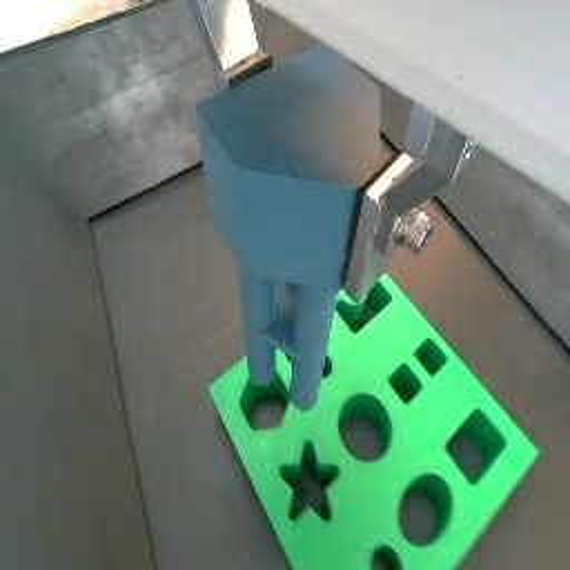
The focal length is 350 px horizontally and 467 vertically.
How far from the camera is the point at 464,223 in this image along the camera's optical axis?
50.7 cm

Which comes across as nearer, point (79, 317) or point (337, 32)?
point (337, 32)

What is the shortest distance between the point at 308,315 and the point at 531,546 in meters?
0.330

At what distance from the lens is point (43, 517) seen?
11.52 inches

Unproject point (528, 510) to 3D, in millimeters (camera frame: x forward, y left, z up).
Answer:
(345, -250, -167)

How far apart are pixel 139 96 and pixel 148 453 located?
41.7cm

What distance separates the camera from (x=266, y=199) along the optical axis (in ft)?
0.426

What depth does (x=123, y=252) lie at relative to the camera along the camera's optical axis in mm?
525

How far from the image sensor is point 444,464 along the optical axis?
12.67 inches

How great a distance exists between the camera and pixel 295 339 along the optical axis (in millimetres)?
190

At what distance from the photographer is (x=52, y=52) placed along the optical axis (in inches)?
20.70

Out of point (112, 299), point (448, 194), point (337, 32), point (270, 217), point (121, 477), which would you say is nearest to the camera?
point (337, 32)

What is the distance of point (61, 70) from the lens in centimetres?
53.0

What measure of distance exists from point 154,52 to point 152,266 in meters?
0.270

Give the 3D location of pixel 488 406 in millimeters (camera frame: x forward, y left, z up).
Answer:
(344, -209, -89)

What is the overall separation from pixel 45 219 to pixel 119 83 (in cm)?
19.9

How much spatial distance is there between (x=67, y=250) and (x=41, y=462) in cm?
24.3

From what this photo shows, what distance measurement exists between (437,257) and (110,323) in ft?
1.503

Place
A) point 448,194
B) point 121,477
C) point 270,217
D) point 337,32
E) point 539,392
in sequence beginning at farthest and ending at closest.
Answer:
point 448,194 > point 539,392 > point 121,477 > point 270,217 > point 337,32

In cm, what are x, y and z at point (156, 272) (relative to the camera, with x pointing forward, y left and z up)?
(50.4, 17.6, 1.6)

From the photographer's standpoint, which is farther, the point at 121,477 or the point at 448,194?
the point at 448,194

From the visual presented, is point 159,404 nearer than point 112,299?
Yes

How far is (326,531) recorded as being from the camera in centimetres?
30.2
